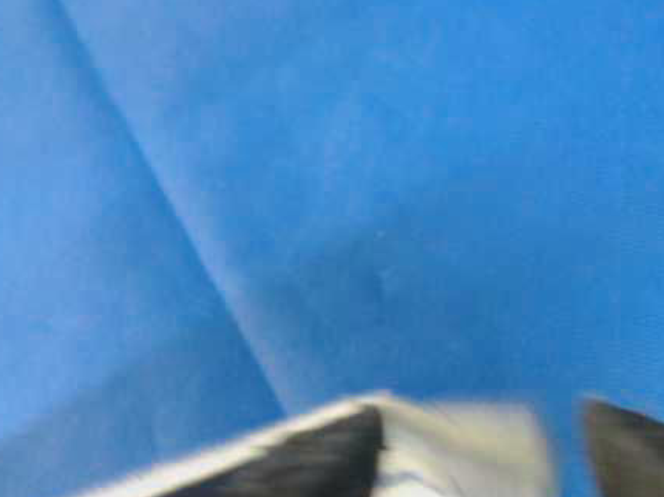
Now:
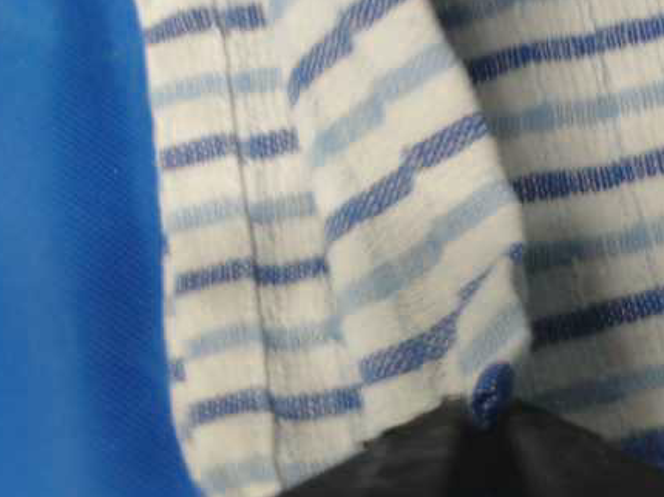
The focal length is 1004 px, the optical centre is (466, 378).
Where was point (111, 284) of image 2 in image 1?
out of view
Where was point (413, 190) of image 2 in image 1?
out of view
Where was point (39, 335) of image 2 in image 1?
out of view
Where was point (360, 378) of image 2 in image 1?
out of view
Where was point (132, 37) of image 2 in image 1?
out of view
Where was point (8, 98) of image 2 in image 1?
out of view
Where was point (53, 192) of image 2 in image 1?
out of view
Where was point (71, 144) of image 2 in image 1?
out of view
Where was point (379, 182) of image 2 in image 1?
out of view
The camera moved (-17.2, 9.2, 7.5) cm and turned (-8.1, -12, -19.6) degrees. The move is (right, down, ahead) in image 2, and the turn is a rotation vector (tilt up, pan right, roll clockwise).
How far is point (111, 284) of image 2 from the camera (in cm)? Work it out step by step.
In image 1: out of view, so can't triangulate
Depth ≈ 21.5 cm
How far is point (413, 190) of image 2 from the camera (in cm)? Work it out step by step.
In image 1: out of view, so can't triangulate
Depth ≈ 17.9 cm
